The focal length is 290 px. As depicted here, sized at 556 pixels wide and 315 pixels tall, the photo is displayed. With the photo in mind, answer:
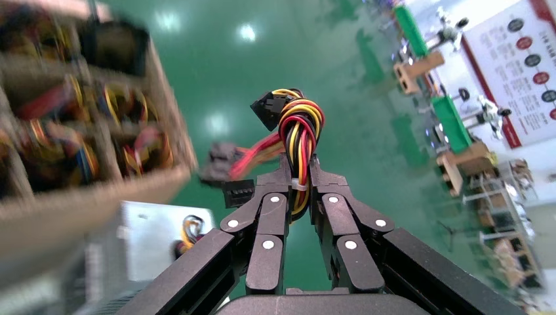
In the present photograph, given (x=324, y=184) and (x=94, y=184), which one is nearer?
(x=324, y=184)

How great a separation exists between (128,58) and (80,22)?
73 mm

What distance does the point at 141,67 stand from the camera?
0.47 meters

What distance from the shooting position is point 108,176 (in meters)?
0.38

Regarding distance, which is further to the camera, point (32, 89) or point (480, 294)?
point (32, 89)

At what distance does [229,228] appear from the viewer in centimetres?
9.9

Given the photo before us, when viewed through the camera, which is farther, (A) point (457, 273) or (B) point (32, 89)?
(B) point (32, 89)

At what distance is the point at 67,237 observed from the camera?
38.1 cm

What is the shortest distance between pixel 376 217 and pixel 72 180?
1.310ft

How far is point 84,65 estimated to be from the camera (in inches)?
16.22

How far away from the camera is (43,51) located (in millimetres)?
373

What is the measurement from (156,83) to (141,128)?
8.4cm

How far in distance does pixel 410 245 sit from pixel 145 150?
0.41 metres

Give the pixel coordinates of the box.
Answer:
[158, 233]

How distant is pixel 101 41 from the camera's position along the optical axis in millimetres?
424

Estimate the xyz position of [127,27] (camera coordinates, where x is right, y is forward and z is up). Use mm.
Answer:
(-235, 437, 204)

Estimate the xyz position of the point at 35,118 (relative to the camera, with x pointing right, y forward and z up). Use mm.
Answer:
(-293, 340, 51)

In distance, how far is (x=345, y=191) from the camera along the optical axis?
0.12 m
